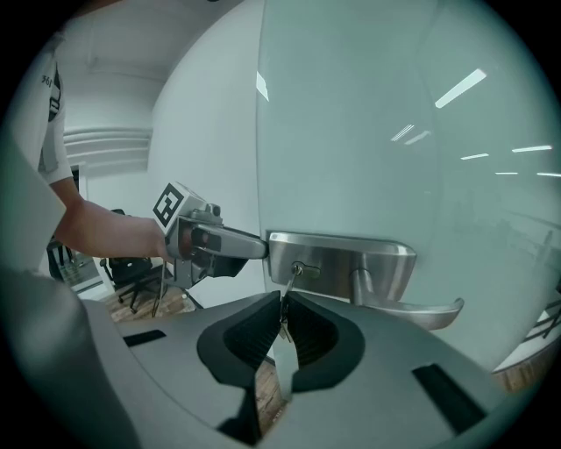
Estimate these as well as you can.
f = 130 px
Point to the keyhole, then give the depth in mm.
298,267, 162 mm
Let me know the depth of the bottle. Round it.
I can't see the bottle here.
